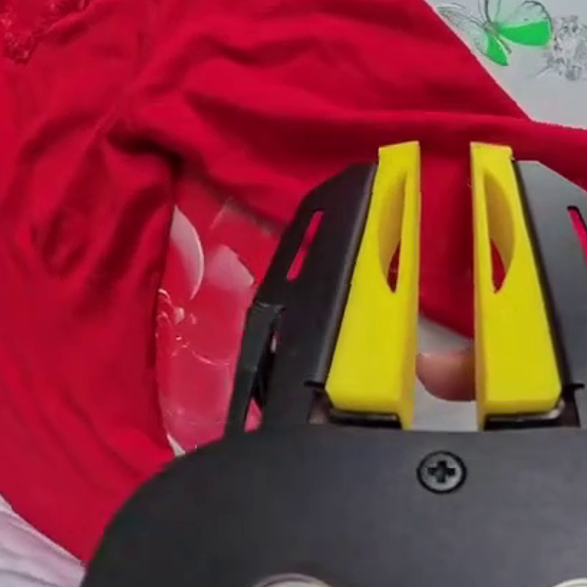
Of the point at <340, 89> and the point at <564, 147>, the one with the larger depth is the point at <340, 89>.
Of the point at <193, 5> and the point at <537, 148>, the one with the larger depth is the point at <193, 5>.
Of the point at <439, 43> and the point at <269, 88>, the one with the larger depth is the point at <269, 88>.
